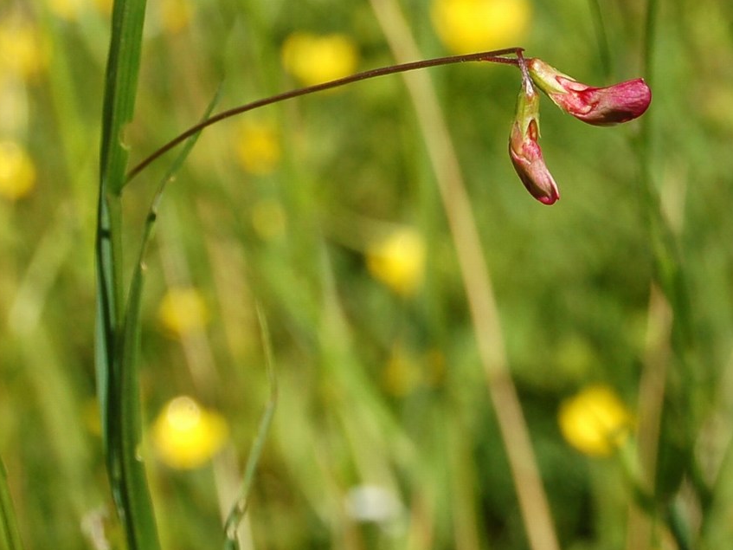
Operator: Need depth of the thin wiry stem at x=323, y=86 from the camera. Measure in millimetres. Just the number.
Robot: 203
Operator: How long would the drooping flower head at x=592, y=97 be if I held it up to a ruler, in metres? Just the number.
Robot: 0.014
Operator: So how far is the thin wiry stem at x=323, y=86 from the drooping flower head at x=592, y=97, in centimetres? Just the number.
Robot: 3.0
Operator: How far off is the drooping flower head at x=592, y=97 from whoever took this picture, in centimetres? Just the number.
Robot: 20.6
